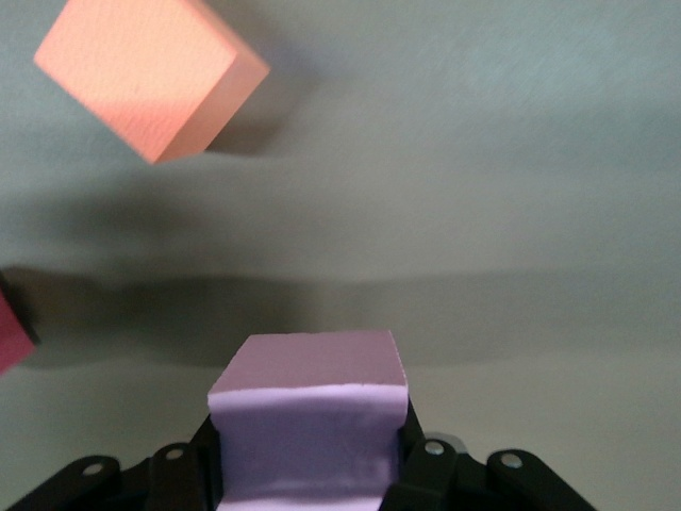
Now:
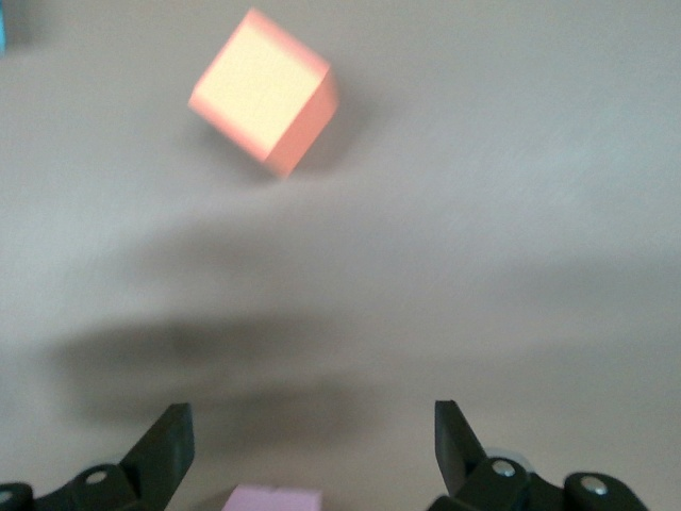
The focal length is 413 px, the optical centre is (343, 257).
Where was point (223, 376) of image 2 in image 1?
[138, 358]
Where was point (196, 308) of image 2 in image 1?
[102, 286]
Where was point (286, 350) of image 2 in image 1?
[207, 341]
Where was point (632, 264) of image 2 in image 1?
[604, 300]
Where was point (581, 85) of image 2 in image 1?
[619, 69]
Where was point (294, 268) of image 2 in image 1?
[217, 257]
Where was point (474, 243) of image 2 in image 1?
[432, 255]
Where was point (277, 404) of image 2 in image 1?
[196, 389]
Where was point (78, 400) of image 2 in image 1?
out of view
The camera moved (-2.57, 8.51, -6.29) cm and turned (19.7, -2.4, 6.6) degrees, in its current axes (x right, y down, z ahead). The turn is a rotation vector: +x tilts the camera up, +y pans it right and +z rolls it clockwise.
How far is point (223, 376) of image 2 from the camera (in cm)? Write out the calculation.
Same point in image 1: (138, 358)
Lens distortion: small
With the camera's turn undone = (138, 358) rotated by (-19.7, 2.4, -6.6) degrees = (150, 553)
Parallax in y = 553 - 376 = 177 px
Pixels from centre = 553 - 257 = 296 px
Depth = (focal length * move down - pixels from centre * move ahead) / parallax = (413 * 8.51 - 296 * (-6.29)) / 177 = (3514.63 - (-1861.84)) / 177 = 5376.47 / 177 = 30.4 cm
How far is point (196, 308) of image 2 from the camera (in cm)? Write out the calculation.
Same point in image 1: (102, 286)
Lens distortion: small
With the camera's turn undone = (102, 286) rotated by (-19.7, 2.4, -6.6) degrees = (116, 466)
Parallax in y = 466 - 308 = 158 px
Pixels from centre = 466 - 257 = 209 px
Depth = (focal length * move down - pixels from centre * move ahead) / parallax = (413 * 8.51 - 209 * (-6.29)) / 158 = (3514.63 - (-1314.61)) / 158 = 4829.24 / 158 = 30.6 cm
